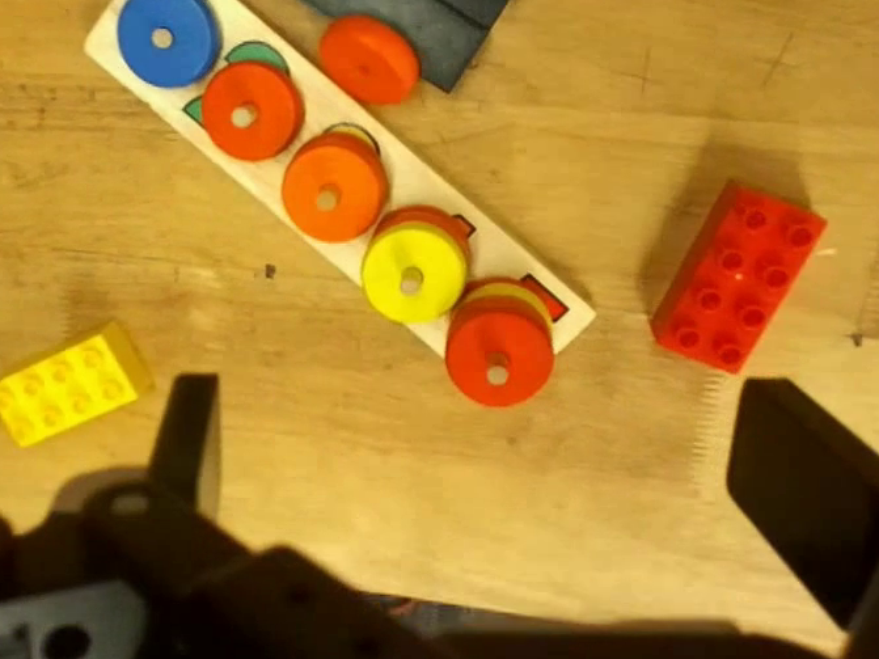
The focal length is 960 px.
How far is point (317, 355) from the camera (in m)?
0.40
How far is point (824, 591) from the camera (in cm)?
13.2
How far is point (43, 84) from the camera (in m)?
0.39
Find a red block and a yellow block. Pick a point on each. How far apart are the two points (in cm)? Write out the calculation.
Red block: at (759, 233), depth ≈ 33.2 cm
Yellow block: at (83, 380), depth ≈ 40.5 cm
Difference in the image plane ≈ 25.6 cm
Depth difference = 40.5 - 33.2 = 7.3 cm
Distance = √(difference in the image plane² + depth difference²) = √(25.6² + 7.3²) = 26.6 cm
